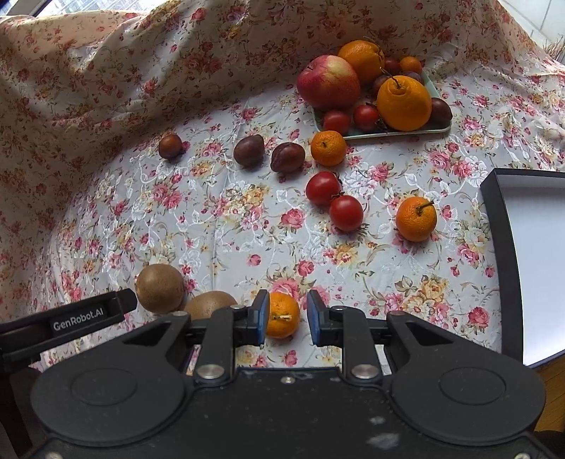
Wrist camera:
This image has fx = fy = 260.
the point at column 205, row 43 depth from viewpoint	0.286 m.
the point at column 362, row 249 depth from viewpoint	0.256 m.
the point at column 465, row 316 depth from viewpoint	0.212 m.
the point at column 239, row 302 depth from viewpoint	0.261 m.
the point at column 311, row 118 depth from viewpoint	0.327 m.
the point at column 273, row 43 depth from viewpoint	0.299 m.
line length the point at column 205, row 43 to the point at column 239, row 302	0.344 m.
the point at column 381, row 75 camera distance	0.294 m.
